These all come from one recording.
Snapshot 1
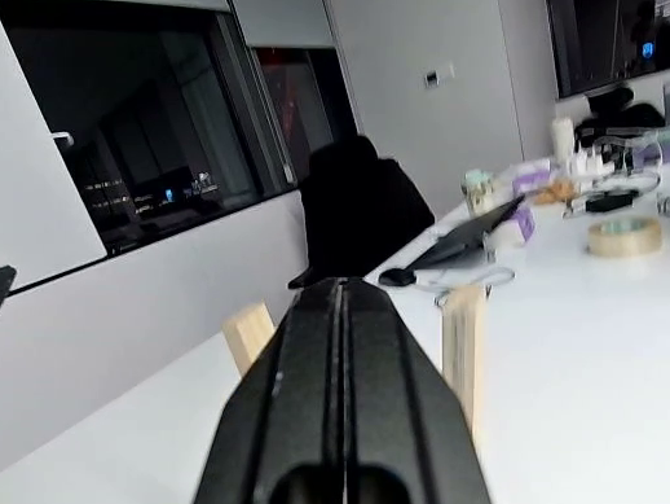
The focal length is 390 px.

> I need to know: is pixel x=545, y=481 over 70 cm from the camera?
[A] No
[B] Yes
[A]
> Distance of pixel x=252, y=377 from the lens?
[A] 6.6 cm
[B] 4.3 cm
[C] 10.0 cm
[A]
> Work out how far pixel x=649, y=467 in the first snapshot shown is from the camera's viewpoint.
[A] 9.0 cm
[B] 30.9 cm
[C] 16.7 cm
[B]
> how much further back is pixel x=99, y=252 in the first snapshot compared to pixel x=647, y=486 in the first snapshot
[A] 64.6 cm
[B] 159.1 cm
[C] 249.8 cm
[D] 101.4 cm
[D]
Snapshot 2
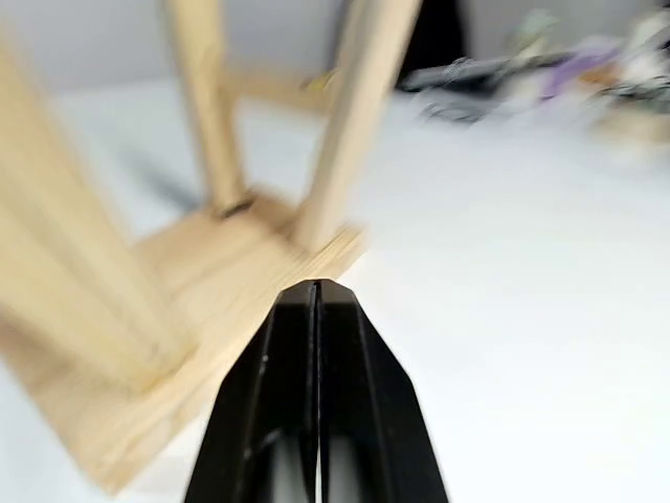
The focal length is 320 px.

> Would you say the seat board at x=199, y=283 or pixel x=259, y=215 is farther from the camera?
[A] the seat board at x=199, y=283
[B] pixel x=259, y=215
[B]
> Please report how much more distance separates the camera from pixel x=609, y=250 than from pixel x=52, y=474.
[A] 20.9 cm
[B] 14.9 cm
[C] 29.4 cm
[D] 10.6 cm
[B]
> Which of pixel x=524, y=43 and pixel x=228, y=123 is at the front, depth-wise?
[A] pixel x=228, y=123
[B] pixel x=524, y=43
[A]
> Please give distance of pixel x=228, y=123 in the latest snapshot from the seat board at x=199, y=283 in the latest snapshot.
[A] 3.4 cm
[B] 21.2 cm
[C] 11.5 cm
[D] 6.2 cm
[C]
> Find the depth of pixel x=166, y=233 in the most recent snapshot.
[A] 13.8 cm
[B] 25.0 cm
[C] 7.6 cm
[B]
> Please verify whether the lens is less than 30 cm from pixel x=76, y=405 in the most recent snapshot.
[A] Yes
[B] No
[A]
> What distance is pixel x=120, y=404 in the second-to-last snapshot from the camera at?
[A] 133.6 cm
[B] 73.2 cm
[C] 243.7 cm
[B]
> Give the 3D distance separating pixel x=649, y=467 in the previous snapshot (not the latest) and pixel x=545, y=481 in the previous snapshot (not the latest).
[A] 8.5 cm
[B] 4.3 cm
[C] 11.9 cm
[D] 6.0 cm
[A]
